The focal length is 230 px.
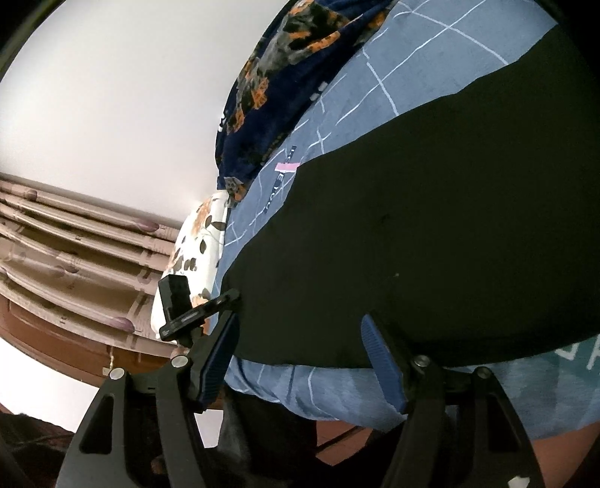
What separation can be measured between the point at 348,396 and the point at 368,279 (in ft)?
0.30

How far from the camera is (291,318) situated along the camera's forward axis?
242 millimetres

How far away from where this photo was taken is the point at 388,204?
15.9 centimetres

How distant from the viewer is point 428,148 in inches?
5.23

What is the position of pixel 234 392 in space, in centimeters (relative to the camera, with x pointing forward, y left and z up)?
(36.9, 12.3, -25.9)

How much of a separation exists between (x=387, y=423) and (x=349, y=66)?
454 mm

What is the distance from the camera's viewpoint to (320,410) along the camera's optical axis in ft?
0.56

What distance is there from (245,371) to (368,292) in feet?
0.86

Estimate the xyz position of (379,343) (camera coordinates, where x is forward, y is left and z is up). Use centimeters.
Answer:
(9.3, -3.5, -3.9)

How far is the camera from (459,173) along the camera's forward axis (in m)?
0.11

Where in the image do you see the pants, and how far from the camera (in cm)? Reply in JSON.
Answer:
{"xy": [431, 225], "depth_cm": 12.5}

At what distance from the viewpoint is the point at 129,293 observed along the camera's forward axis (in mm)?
960

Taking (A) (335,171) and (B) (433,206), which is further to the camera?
(A) (335,171)

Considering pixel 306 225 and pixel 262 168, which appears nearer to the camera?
pixel 306 225

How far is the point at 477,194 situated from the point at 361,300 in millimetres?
108

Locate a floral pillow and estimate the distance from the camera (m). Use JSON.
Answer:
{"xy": [199, 244], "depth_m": 0.790}

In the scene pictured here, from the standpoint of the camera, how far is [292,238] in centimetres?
27.5

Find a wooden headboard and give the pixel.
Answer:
[59,343]

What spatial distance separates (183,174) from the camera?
84.1cm

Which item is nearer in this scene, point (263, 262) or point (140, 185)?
point (263, 262)
